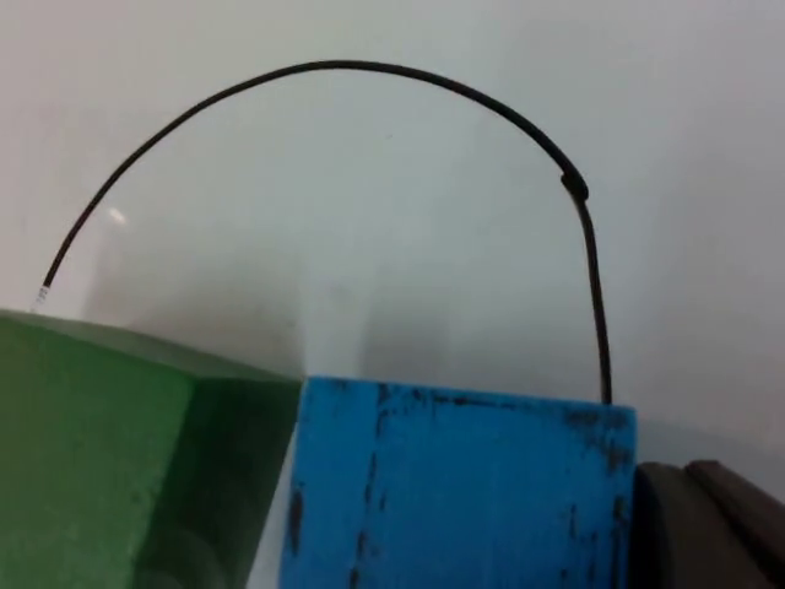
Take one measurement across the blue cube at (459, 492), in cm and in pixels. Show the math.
Actual span: about 4.7 cm
Edges: (292, 482), (631, 504)
Span in the image = sqrt((631 - 292)^2 + (504 - 482)^2) = 340 px
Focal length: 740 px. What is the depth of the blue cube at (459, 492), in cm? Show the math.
Distance = focal length * actual span / span in the image = 740 * 4.7 / 340 = 10.2 cm
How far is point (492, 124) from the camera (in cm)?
16.9
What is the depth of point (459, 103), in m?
0.17
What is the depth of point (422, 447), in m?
0.11
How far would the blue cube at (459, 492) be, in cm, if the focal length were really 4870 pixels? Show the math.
Distance = focal length * actual span / span in the image = 4870 * 4.7 / 340 = 67.3 cm
